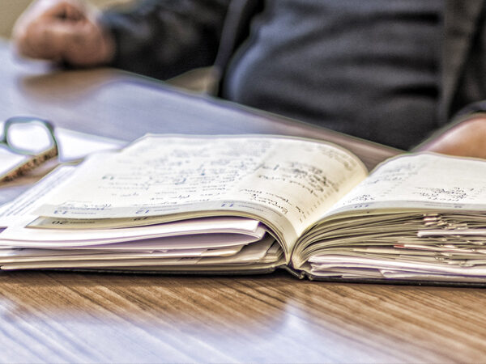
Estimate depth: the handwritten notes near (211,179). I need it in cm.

It's about 56.8 centimeters away.

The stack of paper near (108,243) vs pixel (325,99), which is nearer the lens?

The stack of paper near (108,243), by the look of it.

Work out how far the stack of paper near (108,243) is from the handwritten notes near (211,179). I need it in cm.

Close to 7.3 centimeters.

